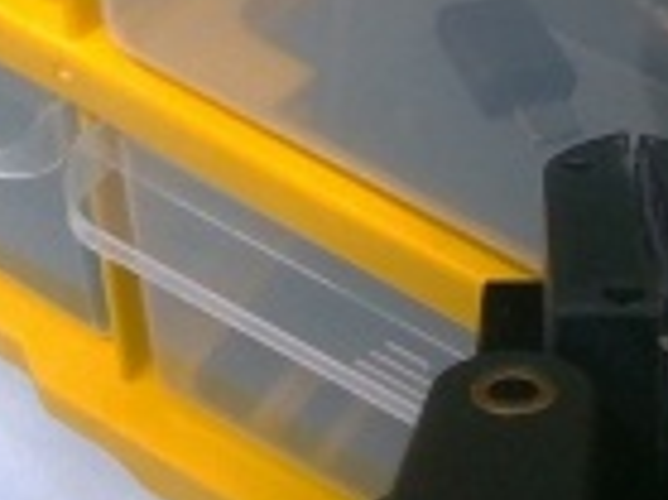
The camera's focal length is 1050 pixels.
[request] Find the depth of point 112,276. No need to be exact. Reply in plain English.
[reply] Point 112,276 lies at roughly 20 cm from the camera.
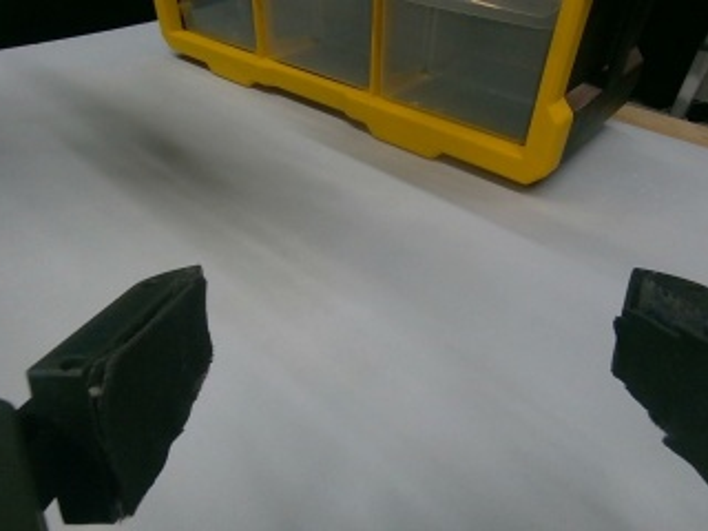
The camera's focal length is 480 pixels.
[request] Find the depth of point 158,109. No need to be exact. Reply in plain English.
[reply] Point 158,109 lies at roughly 38 cm from the camera.
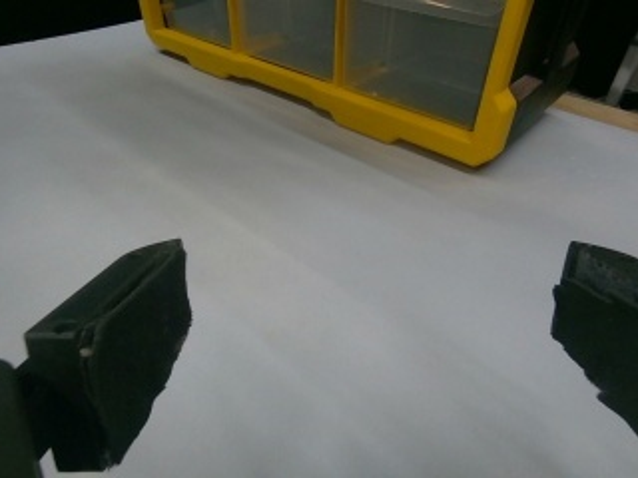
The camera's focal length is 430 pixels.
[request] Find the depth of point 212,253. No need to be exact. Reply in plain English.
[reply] Point 212,253 lies at roughly 23 cm from the camera.
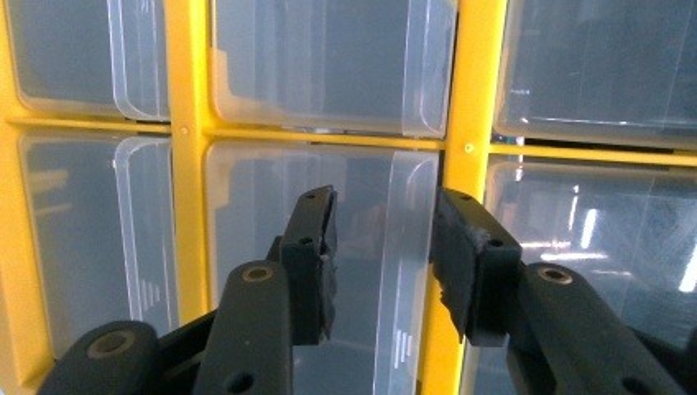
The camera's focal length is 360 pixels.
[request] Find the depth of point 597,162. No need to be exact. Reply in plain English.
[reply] Point 597,162 lies at roughly 9 cm from the camera.
